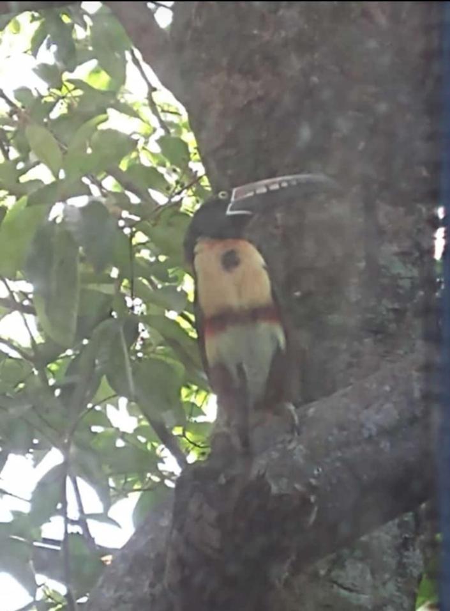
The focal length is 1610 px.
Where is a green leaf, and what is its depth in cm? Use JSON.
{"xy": [55, 282], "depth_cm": 148.6}
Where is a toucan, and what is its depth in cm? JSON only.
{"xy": [241, 302], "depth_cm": 144.1}
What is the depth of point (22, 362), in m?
1.644
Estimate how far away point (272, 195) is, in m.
1.419
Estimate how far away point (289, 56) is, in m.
1.475
